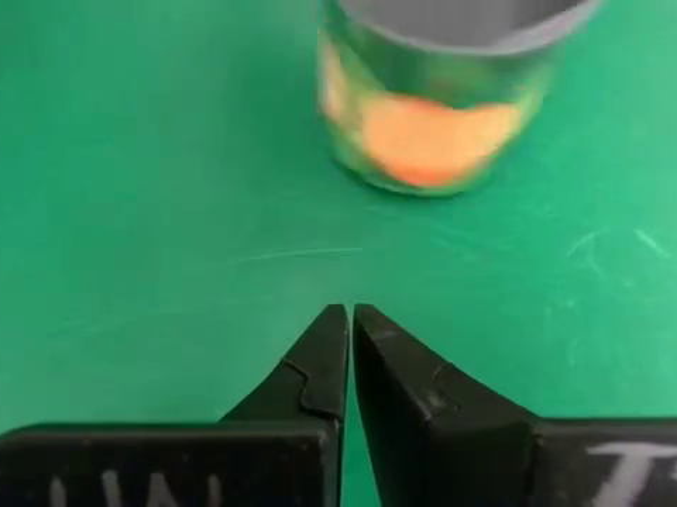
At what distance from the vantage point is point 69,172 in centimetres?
15.2

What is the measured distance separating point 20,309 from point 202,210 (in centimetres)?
6.3

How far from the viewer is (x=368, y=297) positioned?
0.140m

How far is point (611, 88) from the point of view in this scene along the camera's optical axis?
0.167 meters

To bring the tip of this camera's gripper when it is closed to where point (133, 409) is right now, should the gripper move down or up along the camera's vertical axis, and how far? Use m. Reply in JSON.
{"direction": "down", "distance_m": 0.026}

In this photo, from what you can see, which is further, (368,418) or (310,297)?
(310,297)

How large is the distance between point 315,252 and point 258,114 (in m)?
0.055

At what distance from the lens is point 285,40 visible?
172 mm

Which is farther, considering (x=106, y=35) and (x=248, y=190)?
(x=106, y=35)

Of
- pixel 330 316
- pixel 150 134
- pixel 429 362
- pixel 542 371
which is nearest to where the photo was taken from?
pixel 429 362

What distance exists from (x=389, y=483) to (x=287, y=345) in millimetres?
61

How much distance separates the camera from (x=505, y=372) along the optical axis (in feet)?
0.436

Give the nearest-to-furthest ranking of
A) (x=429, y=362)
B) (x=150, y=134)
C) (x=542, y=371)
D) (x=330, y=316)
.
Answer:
1. (x=429, y=362)
2. (x=330, y=316)
3. (x=542, y=371)
4. (x=150, y=134)

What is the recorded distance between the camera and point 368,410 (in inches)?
3.57

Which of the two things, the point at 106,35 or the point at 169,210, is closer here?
the point at 169,210

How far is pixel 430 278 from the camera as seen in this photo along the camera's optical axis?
0.466 feet

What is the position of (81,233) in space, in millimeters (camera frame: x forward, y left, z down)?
(145, 83, -7)

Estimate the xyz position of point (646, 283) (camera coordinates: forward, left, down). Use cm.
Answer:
(14.3, -9.2, 0.9)

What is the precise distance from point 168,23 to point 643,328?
19.4 cm

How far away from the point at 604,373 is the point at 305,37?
15.0cm

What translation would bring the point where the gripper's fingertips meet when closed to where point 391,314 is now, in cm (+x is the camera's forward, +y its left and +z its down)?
(2.9, -1.1, -0.1)

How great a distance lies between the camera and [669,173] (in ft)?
0.511

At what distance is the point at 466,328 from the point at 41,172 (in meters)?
0.148

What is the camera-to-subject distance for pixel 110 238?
0.145 metres

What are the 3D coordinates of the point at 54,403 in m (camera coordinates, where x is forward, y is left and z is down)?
(0.128, 0.082, 0.043)

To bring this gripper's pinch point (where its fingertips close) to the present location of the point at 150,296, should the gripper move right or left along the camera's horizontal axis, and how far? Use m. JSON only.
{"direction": "left", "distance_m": 0.062}

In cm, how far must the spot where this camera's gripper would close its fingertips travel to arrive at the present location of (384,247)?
4.2
